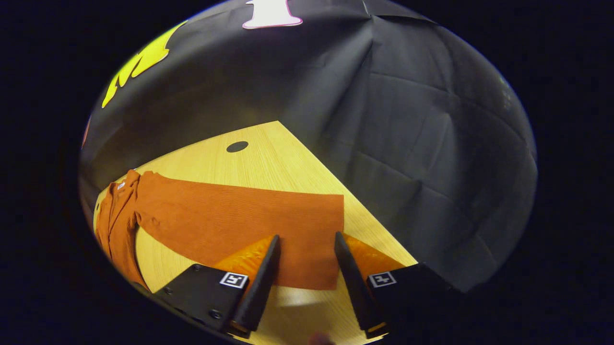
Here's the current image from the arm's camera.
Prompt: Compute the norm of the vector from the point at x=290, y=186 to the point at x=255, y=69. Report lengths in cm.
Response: That's roughly 39.1 centimeters.

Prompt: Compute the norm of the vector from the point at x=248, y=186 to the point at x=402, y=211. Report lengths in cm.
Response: That's roughly 60.2 centimeters.

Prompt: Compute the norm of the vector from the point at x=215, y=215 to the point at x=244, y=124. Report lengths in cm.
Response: That's roughly 37.9 centimeters.

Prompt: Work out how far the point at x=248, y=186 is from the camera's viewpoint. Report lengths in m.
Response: Roughly 0.219 meters from the viewpoint.

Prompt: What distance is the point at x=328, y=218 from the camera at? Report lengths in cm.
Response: Looks like 16.7 centimeters.

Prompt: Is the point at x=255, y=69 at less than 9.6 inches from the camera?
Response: no

